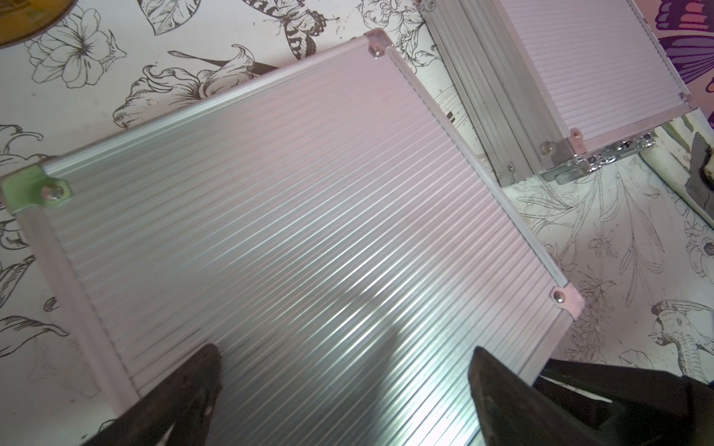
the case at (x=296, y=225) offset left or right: left 1 in
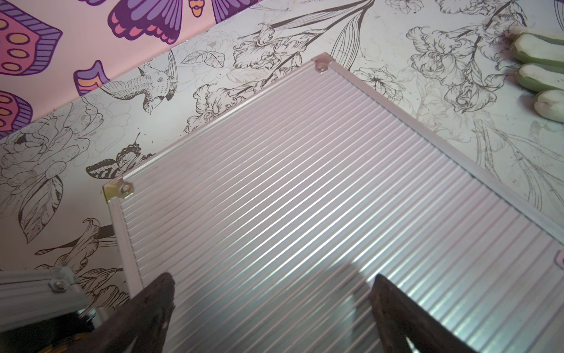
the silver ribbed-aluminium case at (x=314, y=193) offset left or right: right 1 in
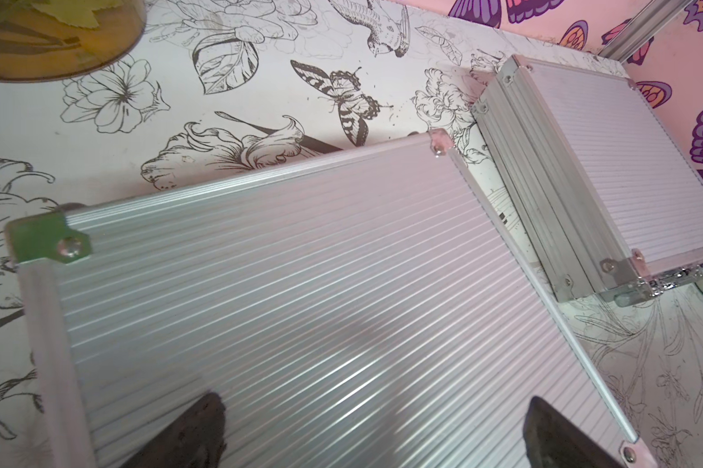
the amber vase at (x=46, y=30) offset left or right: left 7 in
